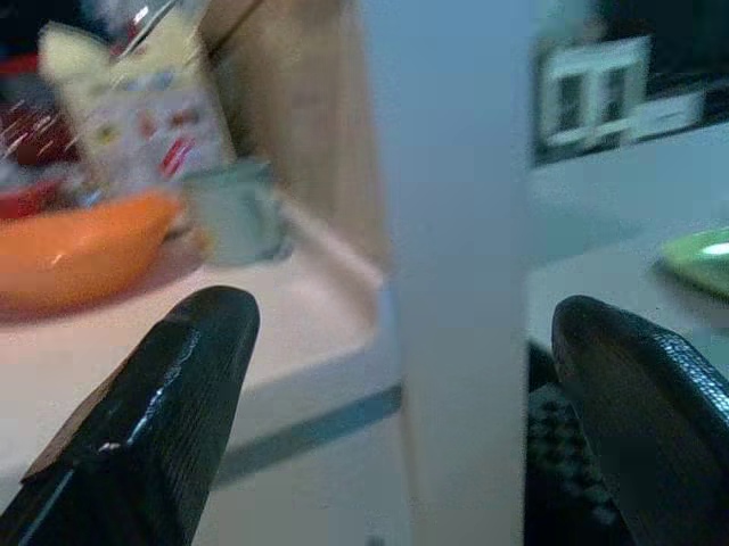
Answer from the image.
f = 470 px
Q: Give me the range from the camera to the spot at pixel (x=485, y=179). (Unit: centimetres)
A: 24.2 centimeters
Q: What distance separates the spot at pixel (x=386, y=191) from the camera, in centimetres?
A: 22.9 centimeters
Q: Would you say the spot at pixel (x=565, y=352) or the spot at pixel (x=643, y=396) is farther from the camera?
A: the spot at pixel (x=565, y=352)
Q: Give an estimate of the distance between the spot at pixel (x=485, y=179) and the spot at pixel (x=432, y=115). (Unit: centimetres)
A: 4.5 centimeters
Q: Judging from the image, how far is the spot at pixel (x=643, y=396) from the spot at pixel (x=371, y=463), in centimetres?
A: 24.4 centimeters
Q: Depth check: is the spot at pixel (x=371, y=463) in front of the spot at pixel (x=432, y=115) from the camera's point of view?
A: no
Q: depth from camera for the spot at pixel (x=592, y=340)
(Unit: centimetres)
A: 8.6 centimeters
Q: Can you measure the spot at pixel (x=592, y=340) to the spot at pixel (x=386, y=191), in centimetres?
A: 15.6 centimeters
